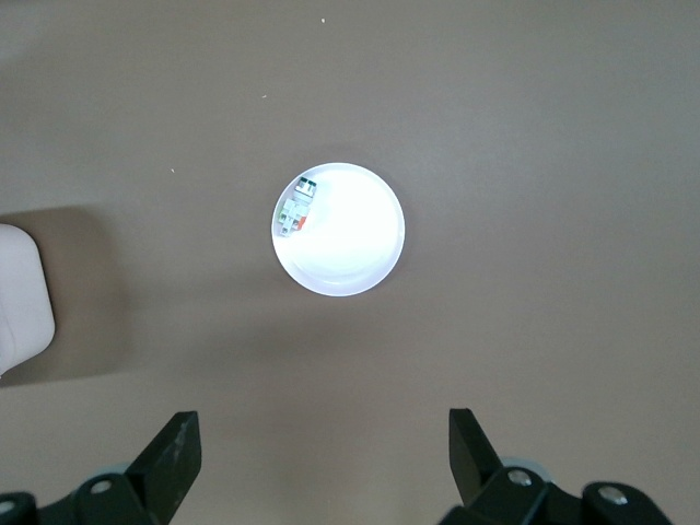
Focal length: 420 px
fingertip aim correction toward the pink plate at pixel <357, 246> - 21 millimetres to the right, 34 millimetres up
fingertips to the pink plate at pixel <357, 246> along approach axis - 443 millimetres
